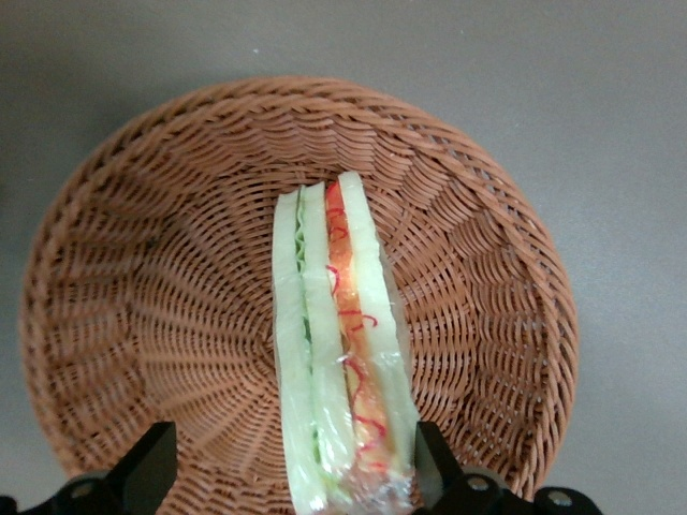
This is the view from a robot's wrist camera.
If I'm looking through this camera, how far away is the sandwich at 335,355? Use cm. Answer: 15.7
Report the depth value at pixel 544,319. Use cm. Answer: 20.1
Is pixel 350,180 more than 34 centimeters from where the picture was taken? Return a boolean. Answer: false
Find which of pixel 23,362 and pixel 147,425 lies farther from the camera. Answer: pixel 147,425
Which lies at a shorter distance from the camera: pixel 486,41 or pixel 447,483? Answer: pixel 447,483
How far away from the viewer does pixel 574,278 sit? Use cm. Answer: 25.2
